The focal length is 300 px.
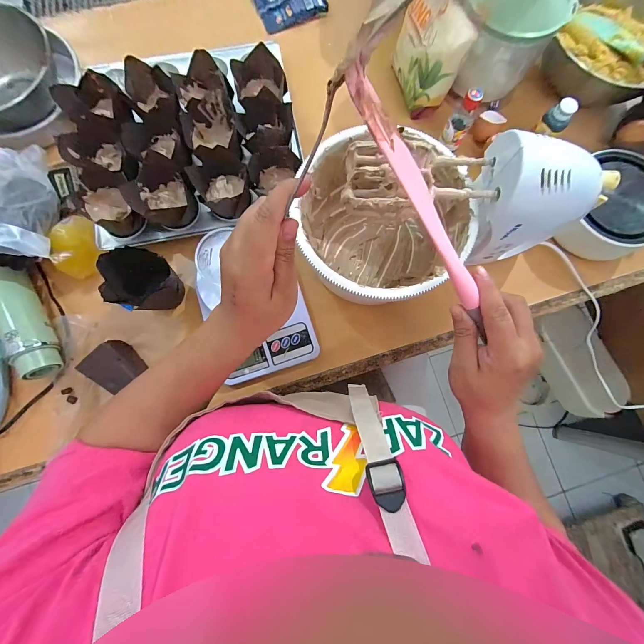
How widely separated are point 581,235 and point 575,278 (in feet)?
0.207

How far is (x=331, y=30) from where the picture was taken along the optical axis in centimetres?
53.2

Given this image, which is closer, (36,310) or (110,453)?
(110,453)

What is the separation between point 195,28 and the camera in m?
0.512

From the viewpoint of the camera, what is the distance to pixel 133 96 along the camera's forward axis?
433mm

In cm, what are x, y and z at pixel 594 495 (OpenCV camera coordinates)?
(97.9, 62.3, 108.8)

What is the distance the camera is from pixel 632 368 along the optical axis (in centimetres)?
78.8

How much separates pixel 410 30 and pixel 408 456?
0.551 meters

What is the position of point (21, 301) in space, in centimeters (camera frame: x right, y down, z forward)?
(-40.3, -2.7, 40.7)

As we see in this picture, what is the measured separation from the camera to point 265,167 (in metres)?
0.434

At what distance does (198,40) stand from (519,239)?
0.610m

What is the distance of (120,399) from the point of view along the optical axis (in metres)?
0.291

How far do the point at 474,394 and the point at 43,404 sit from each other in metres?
0.533

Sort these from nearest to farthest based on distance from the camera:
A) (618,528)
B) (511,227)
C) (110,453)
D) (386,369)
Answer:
(110,453) < (511,227) < (386,369) < (618,528)

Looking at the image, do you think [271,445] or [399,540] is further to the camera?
[271,445]

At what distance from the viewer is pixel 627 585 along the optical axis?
3.283ft

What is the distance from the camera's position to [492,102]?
0.501 meters

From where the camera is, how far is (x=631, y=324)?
772 millimetres

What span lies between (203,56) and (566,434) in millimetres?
1456

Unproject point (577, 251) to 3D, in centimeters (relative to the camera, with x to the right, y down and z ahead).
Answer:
(38.2, -10.6, 45.4)

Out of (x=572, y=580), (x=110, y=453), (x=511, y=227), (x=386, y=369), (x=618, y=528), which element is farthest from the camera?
(x=618, y=528)

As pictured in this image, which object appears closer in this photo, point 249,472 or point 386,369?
point 249,472

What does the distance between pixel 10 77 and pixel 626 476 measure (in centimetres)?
194.8
